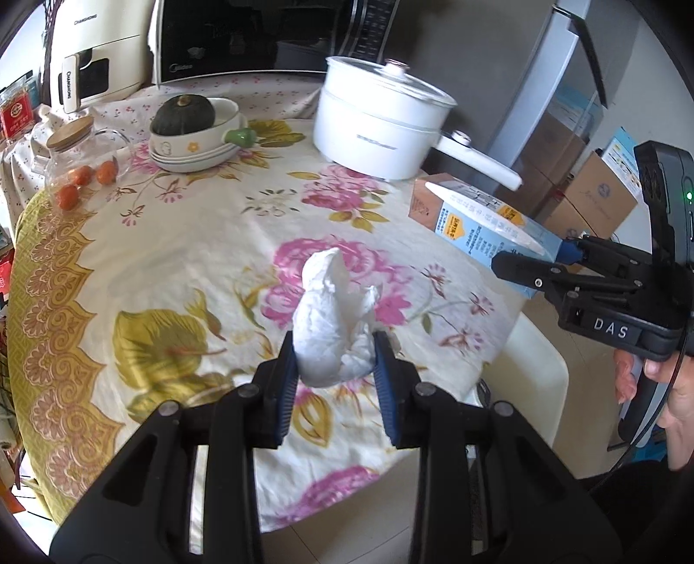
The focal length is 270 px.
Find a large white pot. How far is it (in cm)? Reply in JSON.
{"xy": [379, 120], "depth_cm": 33.8}
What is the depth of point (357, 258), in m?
0.315
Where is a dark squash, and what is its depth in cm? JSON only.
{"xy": [184, 114], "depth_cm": 28.1}
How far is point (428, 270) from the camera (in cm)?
33.1
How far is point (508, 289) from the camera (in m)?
0.349
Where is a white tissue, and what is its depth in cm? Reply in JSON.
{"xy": [333, 318], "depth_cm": 10.9}
